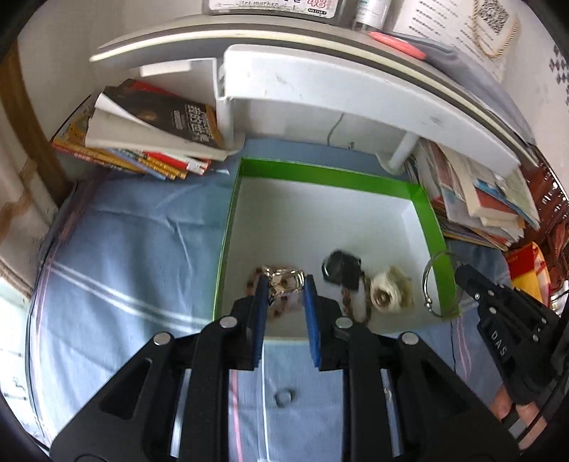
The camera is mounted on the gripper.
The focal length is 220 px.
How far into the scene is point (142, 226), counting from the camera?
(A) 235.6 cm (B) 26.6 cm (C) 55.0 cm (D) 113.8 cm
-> (B)
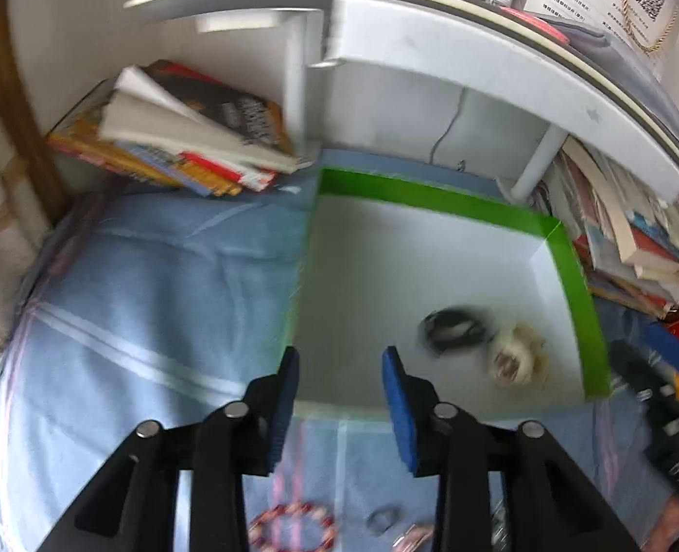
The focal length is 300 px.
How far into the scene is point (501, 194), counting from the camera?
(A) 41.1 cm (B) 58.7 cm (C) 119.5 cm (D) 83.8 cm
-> (A)
